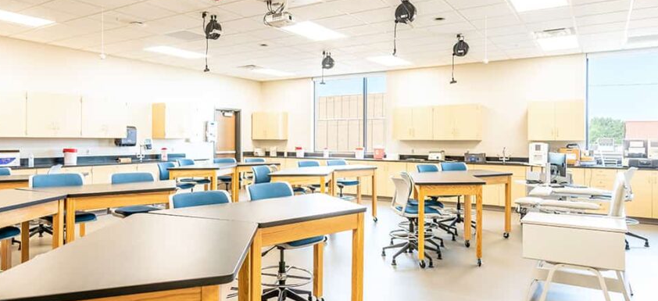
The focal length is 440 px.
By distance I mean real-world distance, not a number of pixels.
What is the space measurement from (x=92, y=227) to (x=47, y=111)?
218 cm

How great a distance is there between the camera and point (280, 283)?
3570 millimetres

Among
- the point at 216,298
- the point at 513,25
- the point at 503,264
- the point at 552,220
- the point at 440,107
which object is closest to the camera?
the point at 216,298

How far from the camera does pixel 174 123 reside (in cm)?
891

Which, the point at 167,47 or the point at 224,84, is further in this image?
the point at 224,84

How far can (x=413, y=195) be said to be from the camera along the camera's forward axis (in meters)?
5.07

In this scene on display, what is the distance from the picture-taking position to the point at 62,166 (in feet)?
22.6

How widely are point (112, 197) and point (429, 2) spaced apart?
4046mm

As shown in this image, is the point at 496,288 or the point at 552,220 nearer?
the point at 552,220

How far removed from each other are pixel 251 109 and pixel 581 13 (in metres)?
7.84

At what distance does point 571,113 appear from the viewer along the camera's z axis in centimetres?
819

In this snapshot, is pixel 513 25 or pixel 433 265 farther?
pixel 513 25

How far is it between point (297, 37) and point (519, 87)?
184 inches

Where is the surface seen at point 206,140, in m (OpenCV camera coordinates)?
(-2.86, -0.24, 10.09)

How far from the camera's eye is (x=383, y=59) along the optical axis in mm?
8984

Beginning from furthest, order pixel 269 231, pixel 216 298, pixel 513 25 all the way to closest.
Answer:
1. pixel 513 25
2. pixel 269 231
3. pixel 216 298

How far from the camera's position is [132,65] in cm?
859

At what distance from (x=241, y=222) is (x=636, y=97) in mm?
8214

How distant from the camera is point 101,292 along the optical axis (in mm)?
1345

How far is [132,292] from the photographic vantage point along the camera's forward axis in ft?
4.58

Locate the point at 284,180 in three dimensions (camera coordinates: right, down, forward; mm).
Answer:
(-643, 411, 6137)

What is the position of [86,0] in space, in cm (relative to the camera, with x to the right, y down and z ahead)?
(-285, -176, 499)

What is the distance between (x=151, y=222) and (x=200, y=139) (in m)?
7.76
